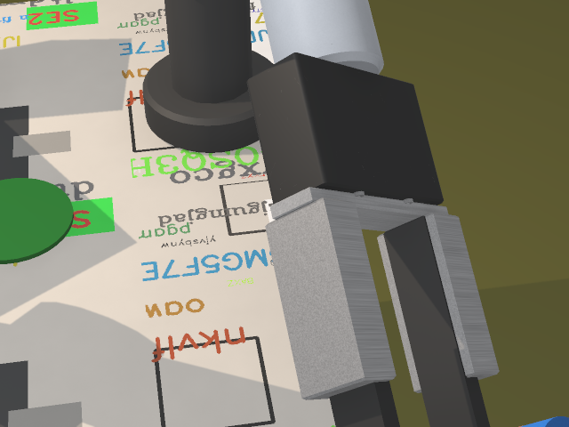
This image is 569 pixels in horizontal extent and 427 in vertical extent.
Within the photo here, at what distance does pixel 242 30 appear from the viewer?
926mm

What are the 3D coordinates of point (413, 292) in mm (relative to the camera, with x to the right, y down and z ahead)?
(56, 34, 511)

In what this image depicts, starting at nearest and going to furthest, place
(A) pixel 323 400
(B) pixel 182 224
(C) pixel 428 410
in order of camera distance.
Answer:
(C) pixel 428 410 < (A) pixel 323 400 < (B) pixel 182 224

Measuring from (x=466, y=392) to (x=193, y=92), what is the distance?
0.515 m

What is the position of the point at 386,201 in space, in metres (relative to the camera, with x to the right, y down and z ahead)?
(0.043, -0.005, 0.494)

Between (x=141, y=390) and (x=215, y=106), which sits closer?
(x=141, y=390)

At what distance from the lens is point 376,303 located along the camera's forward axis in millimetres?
455

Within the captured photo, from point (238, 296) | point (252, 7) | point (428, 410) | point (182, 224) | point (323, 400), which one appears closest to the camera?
point (428, 410)

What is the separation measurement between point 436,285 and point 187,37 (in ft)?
1.538

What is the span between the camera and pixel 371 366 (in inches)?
17.29

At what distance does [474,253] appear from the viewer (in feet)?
5.829

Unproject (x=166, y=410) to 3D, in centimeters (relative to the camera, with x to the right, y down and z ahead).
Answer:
(-7.6, 12.8, 76.5)

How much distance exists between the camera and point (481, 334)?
0.503 metres

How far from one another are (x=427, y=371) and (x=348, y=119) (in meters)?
0.113

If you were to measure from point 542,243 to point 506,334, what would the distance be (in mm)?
202

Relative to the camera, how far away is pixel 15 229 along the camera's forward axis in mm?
891

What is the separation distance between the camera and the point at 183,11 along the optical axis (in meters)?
0.903

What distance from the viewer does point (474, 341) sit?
497mm

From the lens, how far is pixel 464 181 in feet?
6.242

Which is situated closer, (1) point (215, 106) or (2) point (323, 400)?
(2) point (323, 400)

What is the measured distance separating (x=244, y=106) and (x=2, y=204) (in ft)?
0.675

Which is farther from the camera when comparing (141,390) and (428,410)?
(141,390)

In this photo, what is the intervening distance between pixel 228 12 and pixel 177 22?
0.138 feet
